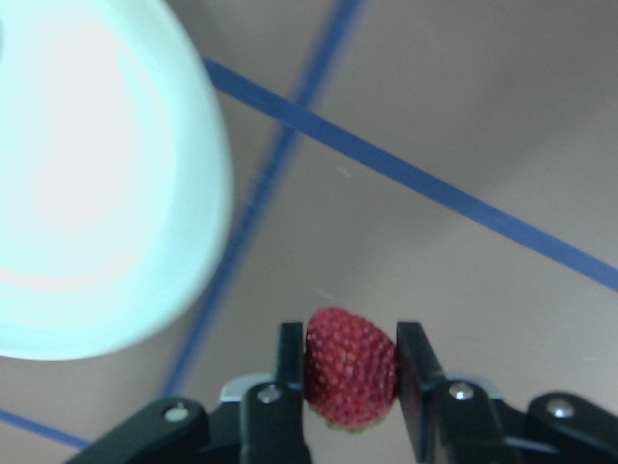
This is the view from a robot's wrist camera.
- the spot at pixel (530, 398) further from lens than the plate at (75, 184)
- Yes
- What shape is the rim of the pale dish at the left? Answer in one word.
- Round
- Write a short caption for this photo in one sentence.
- A robot gripper holds a red strawberry above a surface marked with blue lines, beside a pale plate.
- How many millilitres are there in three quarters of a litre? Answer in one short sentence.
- There are 750 millilitres in three quarters of a litre.
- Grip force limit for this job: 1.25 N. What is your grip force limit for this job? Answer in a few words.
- 1.25 N
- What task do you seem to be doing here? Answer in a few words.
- Picking and placing a strawberry
